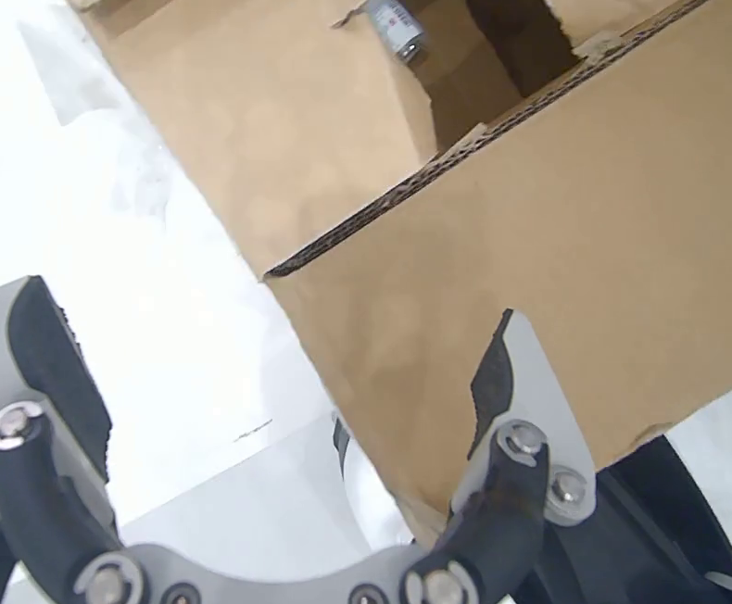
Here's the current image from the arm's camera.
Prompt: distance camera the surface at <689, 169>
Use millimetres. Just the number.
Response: 183

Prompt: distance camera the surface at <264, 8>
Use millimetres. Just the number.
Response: 174

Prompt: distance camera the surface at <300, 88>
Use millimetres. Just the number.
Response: 180

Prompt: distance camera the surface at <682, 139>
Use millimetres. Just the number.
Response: 183

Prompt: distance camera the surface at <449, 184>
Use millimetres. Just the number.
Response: 178

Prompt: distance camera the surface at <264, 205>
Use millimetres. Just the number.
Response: 185

